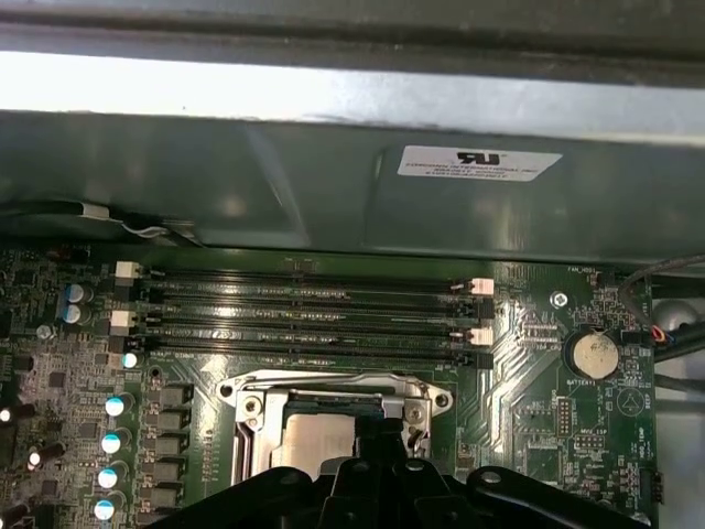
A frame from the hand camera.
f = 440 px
- the cpu cover seen at [332, 389] to the surface at [683, 486] straight line: 6.8 inches
- the surface at [192, 352] to the case wall seen at [332, 186] straight line: 4.7 inches
- the surface at [633, 441] to the surface at [141, 495] straight line: 8.5 inches
- the surface at [500, 273] to the surface at [144, 228] straight line: 6.0 inches
- the case wall seen at [332, 186] depth: 4.3 inches
